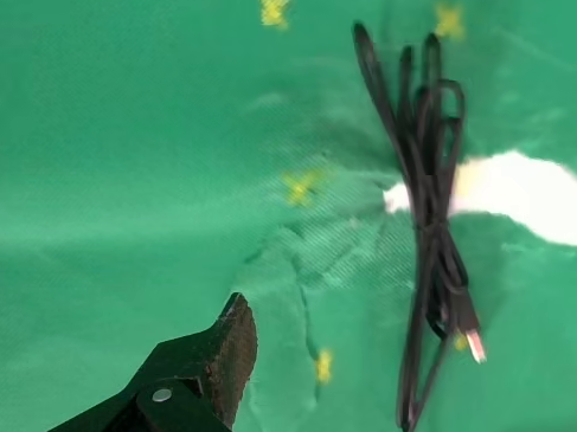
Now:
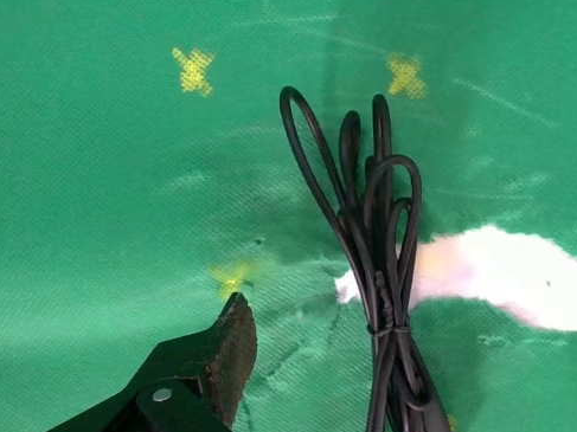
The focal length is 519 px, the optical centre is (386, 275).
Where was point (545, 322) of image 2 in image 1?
[557, 237]
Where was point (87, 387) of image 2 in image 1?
[170, 276]
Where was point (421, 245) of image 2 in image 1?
[458, 165]
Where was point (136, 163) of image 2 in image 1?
[222, 84]
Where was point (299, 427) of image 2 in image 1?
[349, 318]
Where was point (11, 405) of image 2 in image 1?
[104, 290]
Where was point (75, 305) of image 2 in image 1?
[164, 205]
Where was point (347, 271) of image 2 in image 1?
[396, 183]
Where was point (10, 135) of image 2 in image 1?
[116, 55]
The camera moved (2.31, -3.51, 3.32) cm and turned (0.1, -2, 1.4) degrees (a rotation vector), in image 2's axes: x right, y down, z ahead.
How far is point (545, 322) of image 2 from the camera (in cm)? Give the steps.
Match in image 1: (557, 237)
Lens distortion: small
Corrected for the turn = (557, 237) rotated by (-0.1, 2, -1.4) degrees = (576, 233)
Shift in y = 233 - 322 = -89 px
Pixels from centre = 233 - 275 = -42 px
Depth = (focal length × move down - pixels from centre × move ahead) / shift = (519 × (-3.51) - (-42) × 3.32) / (-89) = (-1821.69 - (-139.44)) / (-89) = -1682.25 / (-89) = 18.9 cm
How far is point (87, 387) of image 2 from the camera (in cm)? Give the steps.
Match in image 1: (170, 276)
Lens distortion: small
Corrected for the turn = (170, 276) rotated by (-0.1, 2, -1.4) degrees = (191, 282)
Shift in y = 282 - 387 = -105 px
Pixels from centre = 282 - 275 = 7 px
Depth = (focal length × move down - pixels from centre × move ahead) / shift = (519 × (-3.51) - 7 × 3.32) / (-105) = (-1821.69 - 23.24) / (-105) = -1844.93 / (-105) = 17.6 cm
